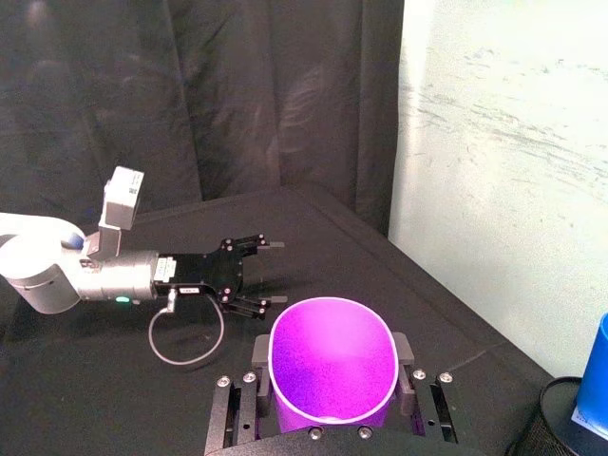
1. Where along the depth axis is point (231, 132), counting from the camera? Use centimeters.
about 82.7 cm
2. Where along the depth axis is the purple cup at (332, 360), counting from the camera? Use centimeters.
about 17.2 cm
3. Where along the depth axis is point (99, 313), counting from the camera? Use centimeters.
about 53.5 cm
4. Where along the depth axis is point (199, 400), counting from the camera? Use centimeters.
about 41.4 cm
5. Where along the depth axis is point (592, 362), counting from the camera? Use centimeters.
about 27.5 cm
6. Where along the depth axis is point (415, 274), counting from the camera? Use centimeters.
about 60.6 cm
